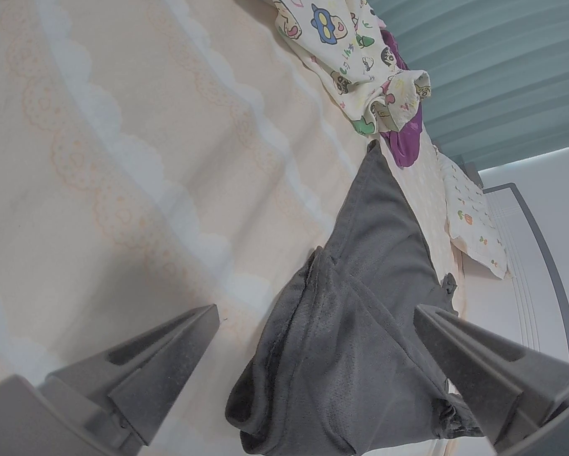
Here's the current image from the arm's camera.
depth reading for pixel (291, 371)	96 millimeters
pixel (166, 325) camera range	72 millimeters
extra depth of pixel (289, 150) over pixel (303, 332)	36 millimeters
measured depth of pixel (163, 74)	86 millimeters
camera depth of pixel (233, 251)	102 millimeters
